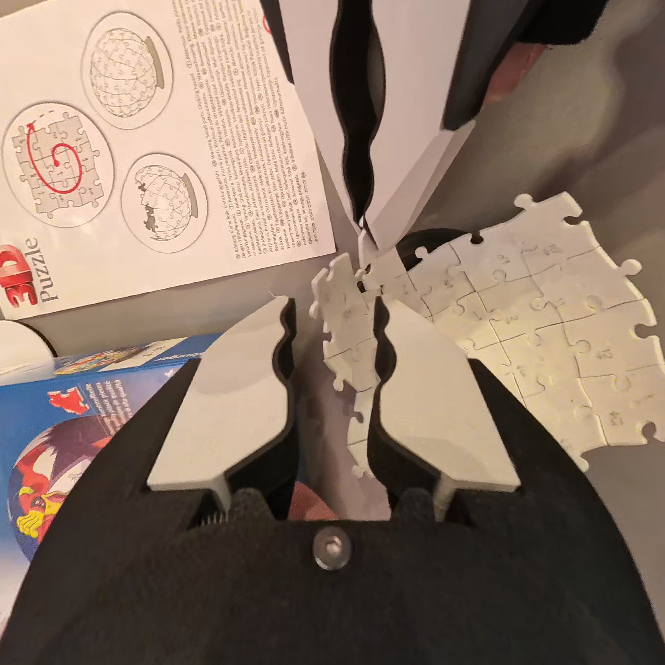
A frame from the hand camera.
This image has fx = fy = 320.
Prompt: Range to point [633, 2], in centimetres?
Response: 13 cm from the camera.

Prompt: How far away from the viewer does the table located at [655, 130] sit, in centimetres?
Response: Depth: 14 cm.

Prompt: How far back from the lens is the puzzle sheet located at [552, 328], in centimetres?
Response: Looks like 14 cm.

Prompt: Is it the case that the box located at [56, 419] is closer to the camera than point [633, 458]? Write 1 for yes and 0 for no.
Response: 1

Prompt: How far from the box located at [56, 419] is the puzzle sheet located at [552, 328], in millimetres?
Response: About 229 mm apart.

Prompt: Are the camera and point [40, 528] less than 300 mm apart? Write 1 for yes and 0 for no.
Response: 1

